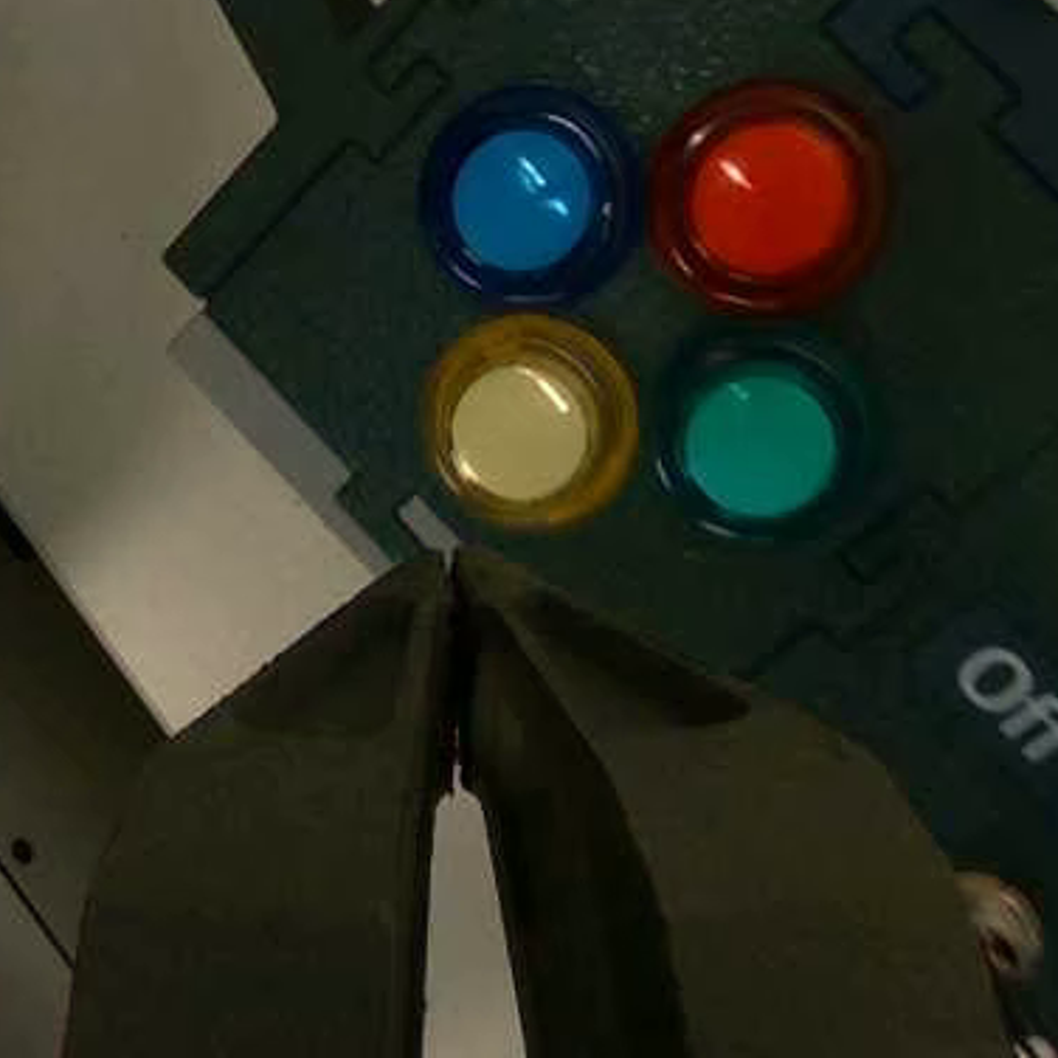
Which way should the teal button near <761, 437> slide to reach the farther side edge of the photo, right or left? Left
If the blue button near <519, 198> is tapped gently on its right side as the camera sees it, so it shifts a bit, are the teal button near <761, 437> and the blue button near <519, 198> further apart or closer together afterwards? Further apart
